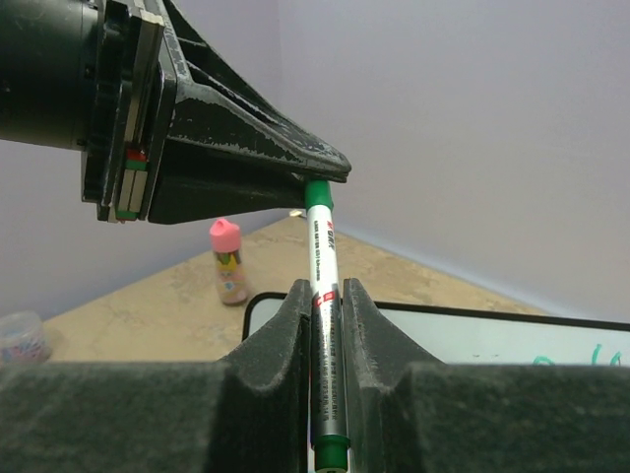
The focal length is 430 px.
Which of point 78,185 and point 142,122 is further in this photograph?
point 78,185

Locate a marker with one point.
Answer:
(325, 257)

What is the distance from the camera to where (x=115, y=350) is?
22.89 inches

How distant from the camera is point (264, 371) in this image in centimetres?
7.3

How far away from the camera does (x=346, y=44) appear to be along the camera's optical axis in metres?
0.724

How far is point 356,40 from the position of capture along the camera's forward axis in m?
0.706

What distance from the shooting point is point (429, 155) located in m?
0.684

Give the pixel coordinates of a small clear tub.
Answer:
(12, 336)

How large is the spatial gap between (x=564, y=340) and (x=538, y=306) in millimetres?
384

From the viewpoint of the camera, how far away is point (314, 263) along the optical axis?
15.2 centimetres

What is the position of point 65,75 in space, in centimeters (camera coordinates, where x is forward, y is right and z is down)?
(14.5, -8.2, -5.3)

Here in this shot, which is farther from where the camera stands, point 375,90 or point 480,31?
point 375,90

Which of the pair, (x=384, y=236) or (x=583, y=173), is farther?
(x=384, y=236)

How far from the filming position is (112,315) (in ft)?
2.132

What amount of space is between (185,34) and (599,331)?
307 millimetres

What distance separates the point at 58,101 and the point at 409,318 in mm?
250

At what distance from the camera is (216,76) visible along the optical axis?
0.190 meters

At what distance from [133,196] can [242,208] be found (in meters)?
0.043

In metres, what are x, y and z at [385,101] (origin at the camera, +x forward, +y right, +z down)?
(0.707, 0.117, -0.223)
